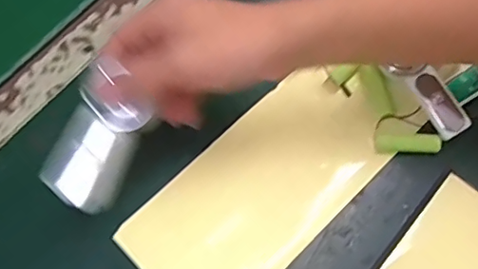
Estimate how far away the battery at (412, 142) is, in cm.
44.2
